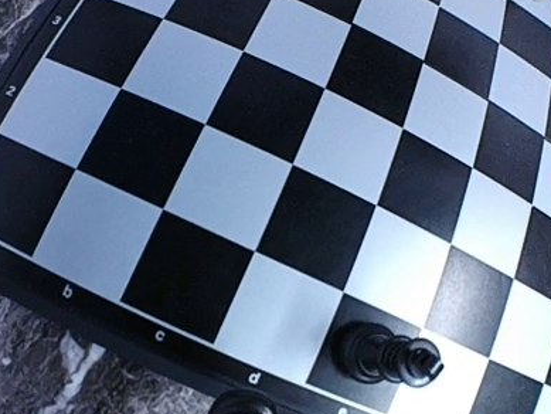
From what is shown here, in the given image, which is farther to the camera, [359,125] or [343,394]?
[359,125]

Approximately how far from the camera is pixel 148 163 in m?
0.151

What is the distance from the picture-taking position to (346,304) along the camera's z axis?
0.154 m

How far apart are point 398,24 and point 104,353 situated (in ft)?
0.543

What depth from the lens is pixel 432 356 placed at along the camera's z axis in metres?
0.110

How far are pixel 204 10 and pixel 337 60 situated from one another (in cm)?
5.2

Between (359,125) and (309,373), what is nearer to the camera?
(309,373)

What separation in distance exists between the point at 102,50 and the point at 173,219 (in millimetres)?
66

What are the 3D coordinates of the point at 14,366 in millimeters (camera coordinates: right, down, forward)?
(-89, 54, 144)

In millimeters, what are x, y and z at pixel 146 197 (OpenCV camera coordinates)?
(-40, -3, 149)

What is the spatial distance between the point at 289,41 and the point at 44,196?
101 mm

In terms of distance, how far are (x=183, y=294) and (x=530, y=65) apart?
6.95 inches

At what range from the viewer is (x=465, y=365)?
15.8 cm

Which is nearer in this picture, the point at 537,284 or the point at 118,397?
the point at 118,397

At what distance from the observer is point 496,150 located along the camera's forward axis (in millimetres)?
179

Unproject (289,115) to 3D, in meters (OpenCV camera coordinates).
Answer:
(0.005, -0.031, 0.164)

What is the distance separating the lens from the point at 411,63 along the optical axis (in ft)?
0.587

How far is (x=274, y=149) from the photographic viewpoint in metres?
0.160

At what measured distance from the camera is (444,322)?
15.9 cm

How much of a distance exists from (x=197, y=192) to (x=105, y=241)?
3.3cm

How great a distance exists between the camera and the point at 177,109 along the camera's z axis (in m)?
0.157
